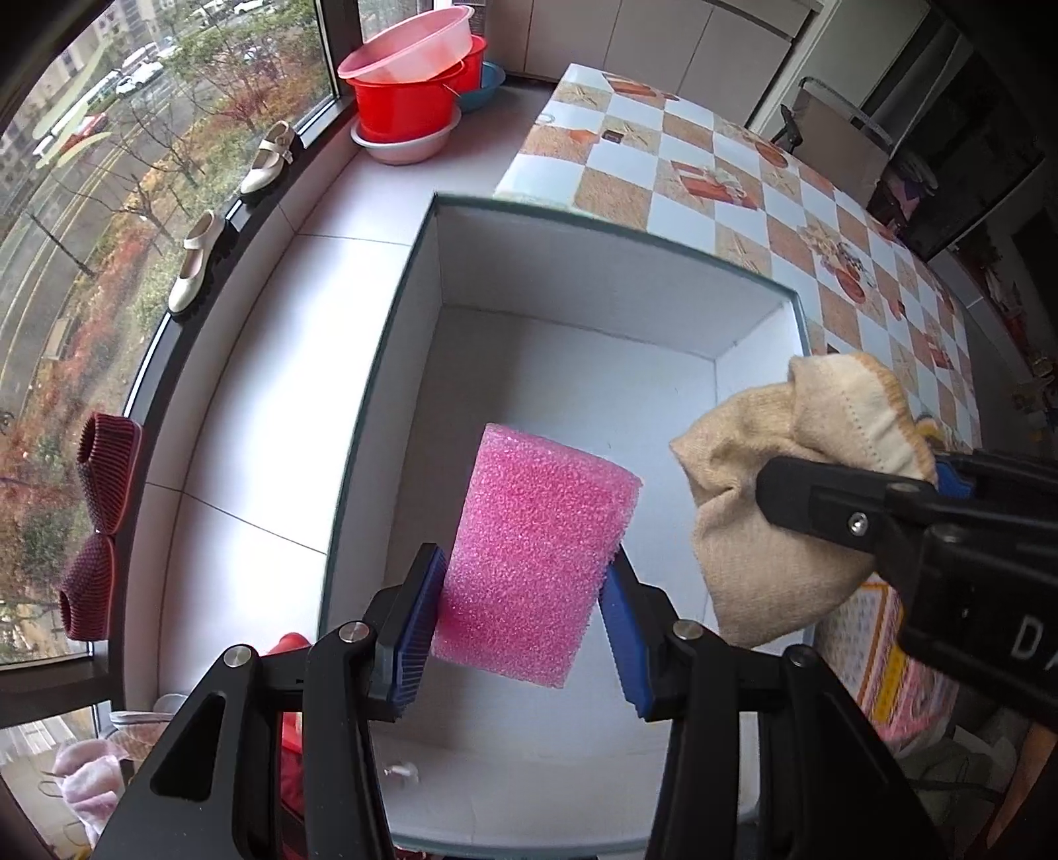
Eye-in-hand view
the on-screen vertical direction for getting the pink foam block seen at (549, 509) to the white box seen at (593, 335) is up
Pushing the pink foam block seen at (549, 509) to the white box seen at (593, 335) moves it, in depth from the camera, farther
